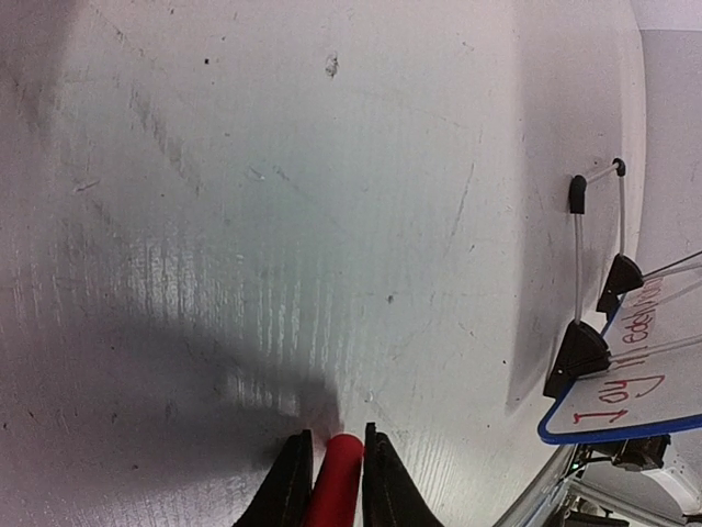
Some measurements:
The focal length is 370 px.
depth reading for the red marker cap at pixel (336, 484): 8.1 cm
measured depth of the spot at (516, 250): 16.3 cm
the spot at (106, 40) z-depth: 5.0 cm
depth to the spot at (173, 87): 6.1 cm
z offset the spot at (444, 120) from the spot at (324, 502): 3.7 cm
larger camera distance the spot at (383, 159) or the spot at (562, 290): the spot at (562, 290)
